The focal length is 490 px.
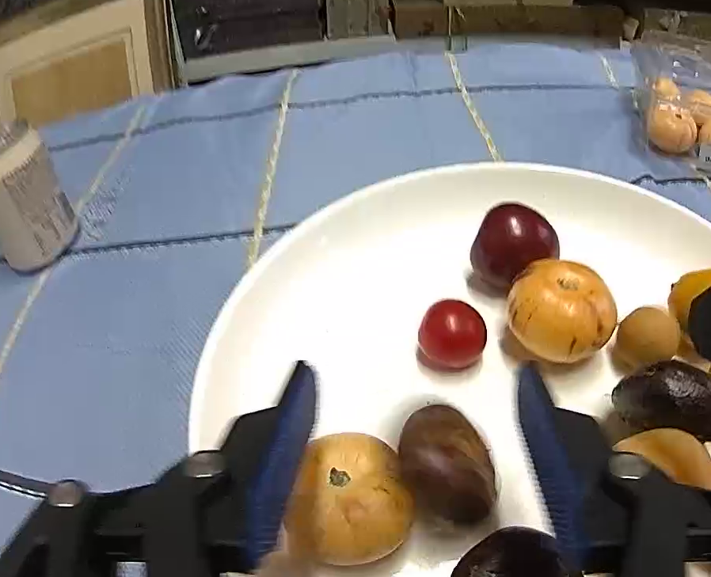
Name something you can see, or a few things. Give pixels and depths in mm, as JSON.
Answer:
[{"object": "orange fruit", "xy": [349, 499], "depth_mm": 132}, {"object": "white plate", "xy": [274, 343], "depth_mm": 200}, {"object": "small red tomato", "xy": [452, 333], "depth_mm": 186}, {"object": "white can", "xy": [20, 201], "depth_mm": 256}, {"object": "dark red plum", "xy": [513, 244], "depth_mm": 201}]

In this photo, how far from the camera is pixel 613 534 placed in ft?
0.20

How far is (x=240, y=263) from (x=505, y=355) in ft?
0.50

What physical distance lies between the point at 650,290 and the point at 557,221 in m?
0.06

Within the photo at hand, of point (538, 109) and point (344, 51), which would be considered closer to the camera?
point (538, 109)

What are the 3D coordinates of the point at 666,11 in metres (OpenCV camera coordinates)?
(0.799, -0.722, 0.929)

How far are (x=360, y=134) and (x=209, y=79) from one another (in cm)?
101.8

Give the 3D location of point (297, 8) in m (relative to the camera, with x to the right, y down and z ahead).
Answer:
(-0.165, -0.693, 1.071)

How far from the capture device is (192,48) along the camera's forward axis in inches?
44.24

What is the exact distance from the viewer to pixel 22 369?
0.23 m

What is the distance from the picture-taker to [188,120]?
1.348ft

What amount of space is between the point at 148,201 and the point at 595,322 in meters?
0.30

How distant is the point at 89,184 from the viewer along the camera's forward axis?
1.185ft

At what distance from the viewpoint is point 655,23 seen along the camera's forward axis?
3.136 ft

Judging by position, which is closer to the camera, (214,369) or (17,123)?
(214,369)

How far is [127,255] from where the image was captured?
0.29 metres

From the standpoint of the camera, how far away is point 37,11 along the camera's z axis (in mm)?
921
